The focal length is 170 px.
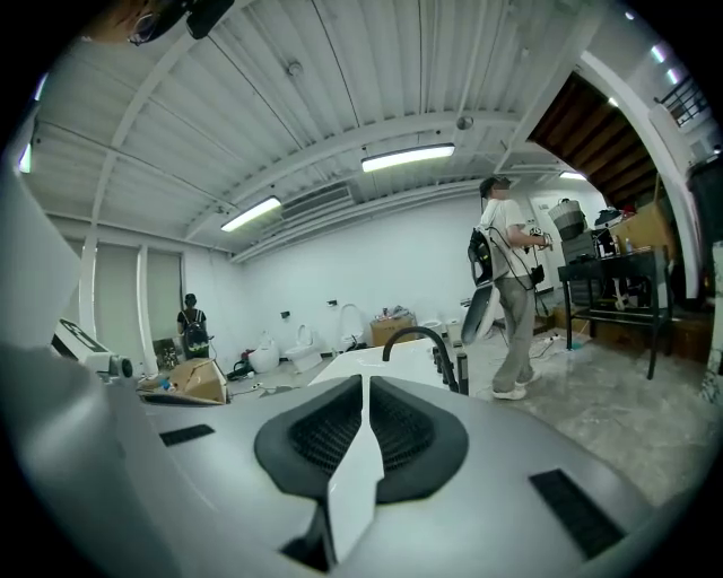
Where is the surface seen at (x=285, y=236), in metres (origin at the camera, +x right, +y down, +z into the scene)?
(-2.174, -1.476, 4.549)

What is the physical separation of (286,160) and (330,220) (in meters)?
1.923

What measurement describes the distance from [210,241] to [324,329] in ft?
15.082

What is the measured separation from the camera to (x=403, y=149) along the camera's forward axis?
96.75 inches

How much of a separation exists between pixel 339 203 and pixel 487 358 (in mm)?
4574

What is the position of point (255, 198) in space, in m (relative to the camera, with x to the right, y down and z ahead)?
(-2.481, -2.122, 3.381)

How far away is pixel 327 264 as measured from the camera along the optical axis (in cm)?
485.1

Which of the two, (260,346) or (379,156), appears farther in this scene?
(260,346)

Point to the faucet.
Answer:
[443, 353]

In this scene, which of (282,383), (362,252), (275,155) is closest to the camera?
(275,155)

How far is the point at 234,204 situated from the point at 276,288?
2871mm

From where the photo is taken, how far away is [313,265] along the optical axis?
495.6 centimetres

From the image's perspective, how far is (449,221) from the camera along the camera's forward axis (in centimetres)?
410.1

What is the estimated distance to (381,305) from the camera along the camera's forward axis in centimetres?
445.5

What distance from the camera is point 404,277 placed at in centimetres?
433.7

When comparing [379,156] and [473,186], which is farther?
[473,186]

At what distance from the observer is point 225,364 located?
4.139 metres

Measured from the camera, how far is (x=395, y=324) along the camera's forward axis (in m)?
3.187
